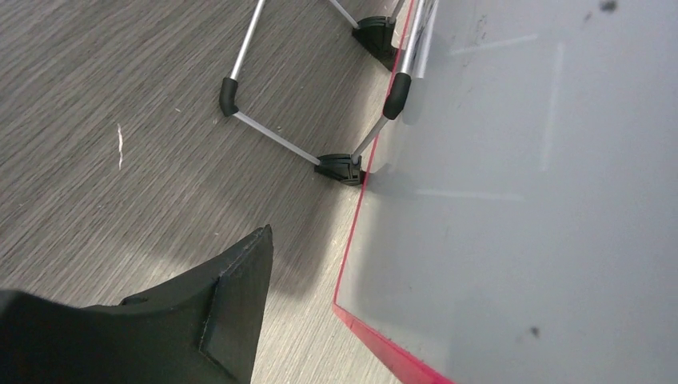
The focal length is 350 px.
The actual distance between point (131,71) and point (273,350) is close to 22.0 cm.
Point (273,350) appears at a camera distance of 27.1 cm.
Along the camera's viewing axis, point (149,272) is 20.9 cm out.
Of point (43,226) and point (204,47), the camera is farther from point (204,47).
Point (299,174) sits 29.3 cm from the camera.
Point (43,226) and point (299,174) sit about 17.0 cm from each other.
